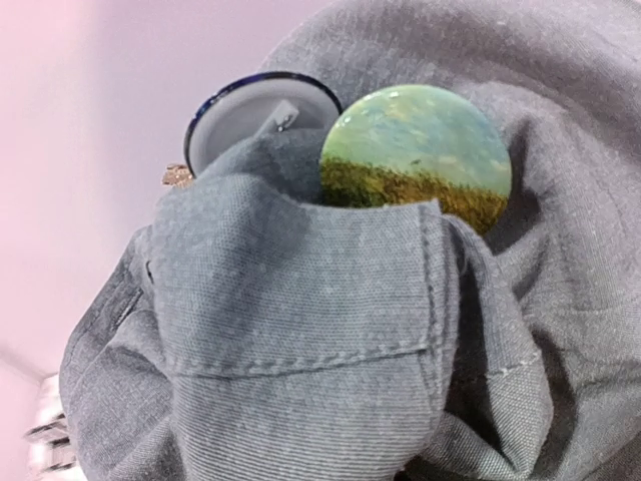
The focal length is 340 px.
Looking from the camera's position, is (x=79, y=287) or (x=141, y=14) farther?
(x=79, y=287)

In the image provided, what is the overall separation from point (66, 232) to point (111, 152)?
0.187 meters

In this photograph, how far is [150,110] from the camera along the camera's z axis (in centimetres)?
35.8

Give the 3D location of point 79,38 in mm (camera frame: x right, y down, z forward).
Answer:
(-279, -230, 277)

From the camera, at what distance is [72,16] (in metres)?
0.257

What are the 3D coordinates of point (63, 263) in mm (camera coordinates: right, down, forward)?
(-463, 43, 491)

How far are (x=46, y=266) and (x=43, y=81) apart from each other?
0.354 metres

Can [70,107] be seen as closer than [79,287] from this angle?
Yes

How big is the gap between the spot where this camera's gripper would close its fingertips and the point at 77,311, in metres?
0.716

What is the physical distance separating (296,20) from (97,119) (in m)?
0.271

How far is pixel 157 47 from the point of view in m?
0.309

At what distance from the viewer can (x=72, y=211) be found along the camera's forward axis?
1.408ft

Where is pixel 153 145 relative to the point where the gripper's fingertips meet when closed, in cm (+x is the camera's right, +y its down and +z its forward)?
(-21.6, -17.1, 29.6)

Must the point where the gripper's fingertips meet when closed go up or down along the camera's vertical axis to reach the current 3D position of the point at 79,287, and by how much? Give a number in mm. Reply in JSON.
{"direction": "down", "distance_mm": 39}

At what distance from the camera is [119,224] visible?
0.460 metres

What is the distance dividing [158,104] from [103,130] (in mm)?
86

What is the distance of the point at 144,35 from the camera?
296mm

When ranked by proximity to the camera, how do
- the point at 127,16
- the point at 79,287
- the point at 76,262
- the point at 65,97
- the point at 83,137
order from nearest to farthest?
the point at 127,16 → the point at 65,97 → the point at 83,137 → the point at 76,262 → the point at 79,287

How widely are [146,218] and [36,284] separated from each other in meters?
0.341

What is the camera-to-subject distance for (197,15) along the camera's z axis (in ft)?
0.966

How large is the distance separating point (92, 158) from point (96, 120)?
0.058m

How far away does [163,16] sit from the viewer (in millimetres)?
287

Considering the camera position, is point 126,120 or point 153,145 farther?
point 153,145

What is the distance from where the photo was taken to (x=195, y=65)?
0.333 metres

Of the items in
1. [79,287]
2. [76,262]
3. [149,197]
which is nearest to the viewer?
[149,197]

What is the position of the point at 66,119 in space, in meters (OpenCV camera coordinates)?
(-0.329, -0.154, 0.337)
